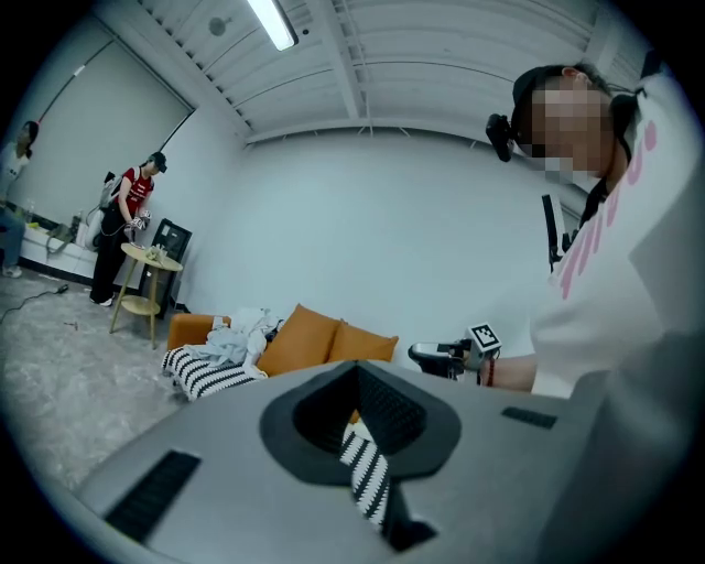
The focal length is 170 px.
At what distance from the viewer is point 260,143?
1.834 m

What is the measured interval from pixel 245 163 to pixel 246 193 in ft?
2.305

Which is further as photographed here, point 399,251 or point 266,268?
point 266,268

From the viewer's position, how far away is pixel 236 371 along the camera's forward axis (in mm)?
685

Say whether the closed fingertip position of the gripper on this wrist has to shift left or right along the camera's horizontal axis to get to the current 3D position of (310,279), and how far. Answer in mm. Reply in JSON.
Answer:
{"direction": "left", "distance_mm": 324}

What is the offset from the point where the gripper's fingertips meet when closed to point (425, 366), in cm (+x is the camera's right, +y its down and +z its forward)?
(14.0, 12.0, 19.6)

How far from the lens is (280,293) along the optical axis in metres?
1.220

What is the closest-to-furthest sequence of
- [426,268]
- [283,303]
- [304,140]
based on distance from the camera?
[426,268] < [283,303] < [304,140]

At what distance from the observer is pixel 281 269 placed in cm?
126.3

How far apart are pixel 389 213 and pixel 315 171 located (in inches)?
34.80

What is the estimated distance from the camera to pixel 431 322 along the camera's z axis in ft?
3.116

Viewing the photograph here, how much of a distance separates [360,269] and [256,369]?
34.50 inches

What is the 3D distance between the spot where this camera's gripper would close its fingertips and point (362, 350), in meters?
0.763

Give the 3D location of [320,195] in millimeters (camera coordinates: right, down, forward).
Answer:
(-291, -754, 1339)

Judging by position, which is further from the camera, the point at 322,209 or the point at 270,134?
the point at 270,134

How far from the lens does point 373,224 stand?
3.850 feet

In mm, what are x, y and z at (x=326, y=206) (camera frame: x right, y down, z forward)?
(-222, -625, 1297)

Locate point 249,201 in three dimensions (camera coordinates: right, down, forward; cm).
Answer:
(-114.3, -89.3, 155.4)

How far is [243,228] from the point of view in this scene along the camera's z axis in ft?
4.840

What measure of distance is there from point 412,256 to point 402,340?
550mm

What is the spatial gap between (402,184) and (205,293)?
218.6 cm

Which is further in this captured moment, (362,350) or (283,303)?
(283,303)

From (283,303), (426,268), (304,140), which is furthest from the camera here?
(304,140)

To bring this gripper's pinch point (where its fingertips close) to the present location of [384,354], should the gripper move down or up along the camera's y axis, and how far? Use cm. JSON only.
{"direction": "down", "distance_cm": 31.7}

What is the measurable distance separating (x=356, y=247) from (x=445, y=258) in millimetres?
613

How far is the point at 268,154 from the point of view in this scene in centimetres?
169.5

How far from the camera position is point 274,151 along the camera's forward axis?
1.677 metres
